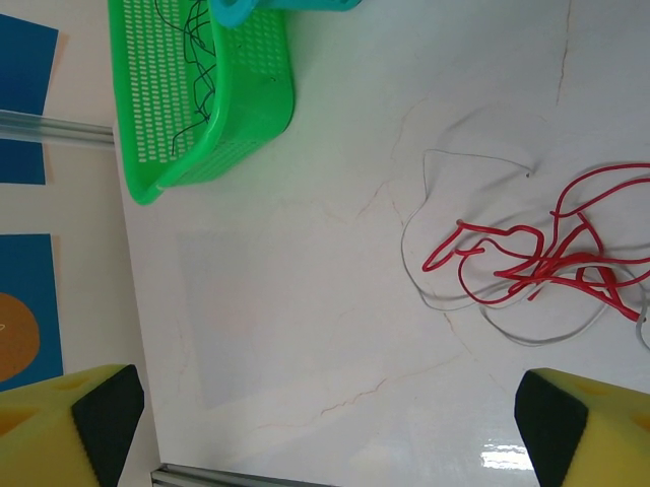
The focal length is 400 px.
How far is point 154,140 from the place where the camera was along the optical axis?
499mm

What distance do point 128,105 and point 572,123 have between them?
18.95 inches

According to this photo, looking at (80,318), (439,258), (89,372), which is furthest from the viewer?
(80,318)

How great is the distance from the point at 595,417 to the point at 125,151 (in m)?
0.525

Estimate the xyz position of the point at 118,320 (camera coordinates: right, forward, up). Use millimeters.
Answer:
(-416, 805, -156)

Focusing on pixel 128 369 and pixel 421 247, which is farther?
pixel 421 247

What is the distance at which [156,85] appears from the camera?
513 millimetres

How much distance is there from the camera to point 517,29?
227 millimetres

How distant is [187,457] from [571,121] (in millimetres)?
674

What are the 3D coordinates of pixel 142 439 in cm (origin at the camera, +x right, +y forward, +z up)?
(-34.6, 75.8, -37.7)

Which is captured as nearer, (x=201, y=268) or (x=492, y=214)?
(x=492, y=214)

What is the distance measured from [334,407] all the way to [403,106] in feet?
0.856

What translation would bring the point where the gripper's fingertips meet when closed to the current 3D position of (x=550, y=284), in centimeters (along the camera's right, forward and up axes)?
(12.5, 12.5, 1.1)

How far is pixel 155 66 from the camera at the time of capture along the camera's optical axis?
51.6 centimetres

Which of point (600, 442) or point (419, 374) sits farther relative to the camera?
point (419, 374)

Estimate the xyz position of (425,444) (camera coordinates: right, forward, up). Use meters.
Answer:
(0.073, 0.285, -0.145)

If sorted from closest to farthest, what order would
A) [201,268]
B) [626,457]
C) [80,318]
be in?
1. [626,457]
2. [201,268]
3. [80,318]

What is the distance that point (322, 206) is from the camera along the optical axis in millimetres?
360

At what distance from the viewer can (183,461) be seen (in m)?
0.637

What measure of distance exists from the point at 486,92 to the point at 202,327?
468 mm

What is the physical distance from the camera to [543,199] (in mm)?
220

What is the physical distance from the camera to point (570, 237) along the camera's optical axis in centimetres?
20.8

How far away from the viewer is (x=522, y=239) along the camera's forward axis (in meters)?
0.229

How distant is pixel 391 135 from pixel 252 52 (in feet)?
0.475

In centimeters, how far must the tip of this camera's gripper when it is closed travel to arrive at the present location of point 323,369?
28.5

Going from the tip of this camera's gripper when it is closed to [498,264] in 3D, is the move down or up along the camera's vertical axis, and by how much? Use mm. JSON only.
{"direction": "up", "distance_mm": 21}

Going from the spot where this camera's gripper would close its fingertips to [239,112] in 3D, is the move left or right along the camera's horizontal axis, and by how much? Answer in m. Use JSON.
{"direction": "left", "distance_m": 0.071}
